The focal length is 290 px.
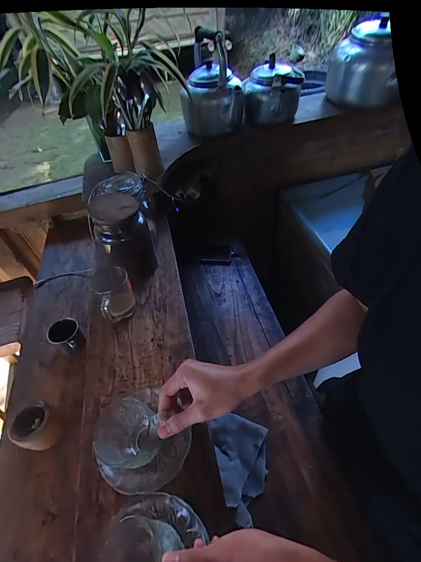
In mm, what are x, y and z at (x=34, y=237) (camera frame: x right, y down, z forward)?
(-662, -163, 1092)

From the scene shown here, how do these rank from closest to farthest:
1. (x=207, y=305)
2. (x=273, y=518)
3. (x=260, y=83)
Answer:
1. (x=273, y=518)
2. (x=207, y=305)
3. (x=260, y=83)

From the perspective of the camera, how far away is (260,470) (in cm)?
51.2

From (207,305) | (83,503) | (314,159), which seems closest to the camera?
(83,503)

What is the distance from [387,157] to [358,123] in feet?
0.806

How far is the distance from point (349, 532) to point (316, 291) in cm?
95.7

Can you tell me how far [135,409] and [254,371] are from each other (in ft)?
0.609

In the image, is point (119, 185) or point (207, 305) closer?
point (119, 185)

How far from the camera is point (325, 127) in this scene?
1.044m

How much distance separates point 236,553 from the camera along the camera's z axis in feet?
0.899

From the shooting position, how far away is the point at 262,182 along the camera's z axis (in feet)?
3.523

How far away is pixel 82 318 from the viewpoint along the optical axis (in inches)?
31.78

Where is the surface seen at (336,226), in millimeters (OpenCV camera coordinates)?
(431, -186, 996)

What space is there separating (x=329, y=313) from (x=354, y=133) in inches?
38.34

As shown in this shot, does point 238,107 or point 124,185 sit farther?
point 238,107

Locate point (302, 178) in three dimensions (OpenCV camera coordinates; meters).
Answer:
(0.371, -0.412, 1.170)

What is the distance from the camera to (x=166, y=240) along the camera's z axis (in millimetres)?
754

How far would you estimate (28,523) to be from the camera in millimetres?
520

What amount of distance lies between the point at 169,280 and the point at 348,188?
85.5 cm

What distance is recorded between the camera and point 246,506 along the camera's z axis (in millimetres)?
485

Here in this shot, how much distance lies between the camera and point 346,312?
436 mm

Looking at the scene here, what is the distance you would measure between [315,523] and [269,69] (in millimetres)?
1111
